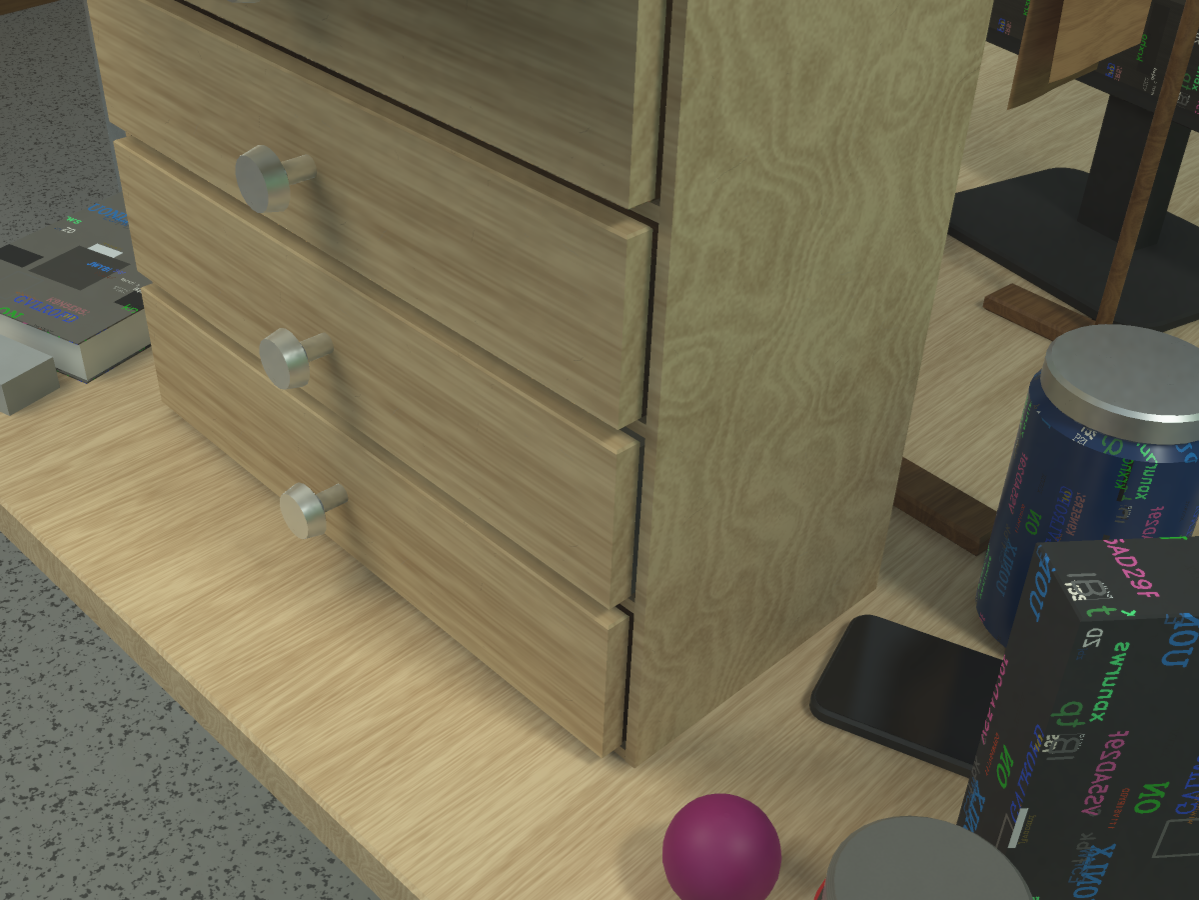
**Question:** Between the jar @ (1096, 455) and pixel (993, 287), which is at greater depth?
**Answer:** Pixel (993, 287).

**Question:** Depth of pixel (294, 238) from the viewer?
**Answer:** 24.2 inches.

**Question:** How much distance separates the camera from pixel (441, 841)?
**Answer:** 21.7 inches.

**Question:** the camera and the ball @ (721, 850) more than 10 inches apart?
**Answer:** Yes.

